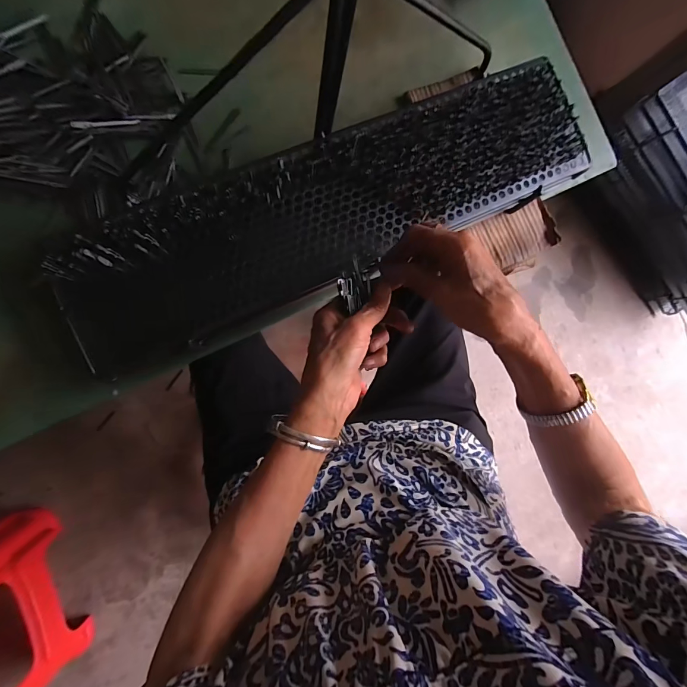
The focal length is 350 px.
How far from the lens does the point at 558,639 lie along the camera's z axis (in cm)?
19.6

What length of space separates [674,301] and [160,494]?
5.689 ft

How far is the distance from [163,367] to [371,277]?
242mm

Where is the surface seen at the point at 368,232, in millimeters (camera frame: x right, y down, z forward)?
(27, -120, 379)

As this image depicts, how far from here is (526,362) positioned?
293 mm

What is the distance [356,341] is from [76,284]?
266 millimetres

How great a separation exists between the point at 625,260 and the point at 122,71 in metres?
1.501

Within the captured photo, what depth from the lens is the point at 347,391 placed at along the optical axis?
296 millimetres

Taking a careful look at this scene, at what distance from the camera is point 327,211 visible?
1.225 ft

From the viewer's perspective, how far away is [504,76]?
1.372 ft

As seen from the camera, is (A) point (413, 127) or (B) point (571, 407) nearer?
(B) point (571, 407)

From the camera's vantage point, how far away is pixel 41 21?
0.392 metres

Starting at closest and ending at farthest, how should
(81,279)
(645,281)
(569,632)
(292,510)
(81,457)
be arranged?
(569,632) → (292,510) → (81,279) → (81,457) → (645,281)

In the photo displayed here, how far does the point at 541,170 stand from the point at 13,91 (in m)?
0.593

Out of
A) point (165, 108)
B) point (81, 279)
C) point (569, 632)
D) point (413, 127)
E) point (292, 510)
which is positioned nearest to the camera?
point (569, 632)

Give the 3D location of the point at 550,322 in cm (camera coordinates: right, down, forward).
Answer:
(72.7, -7.4, 123.5)

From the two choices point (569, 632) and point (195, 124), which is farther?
point (195, 124)

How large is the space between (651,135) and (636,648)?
1.253 meters

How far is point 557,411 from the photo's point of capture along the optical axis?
314mm

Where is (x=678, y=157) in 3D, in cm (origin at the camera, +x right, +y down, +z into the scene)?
(88.4, -49.0, 92.9)

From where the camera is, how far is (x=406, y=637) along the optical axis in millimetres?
218

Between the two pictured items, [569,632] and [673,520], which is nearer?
[569,632]

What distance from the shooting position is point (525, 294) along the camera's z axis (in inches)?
48.47
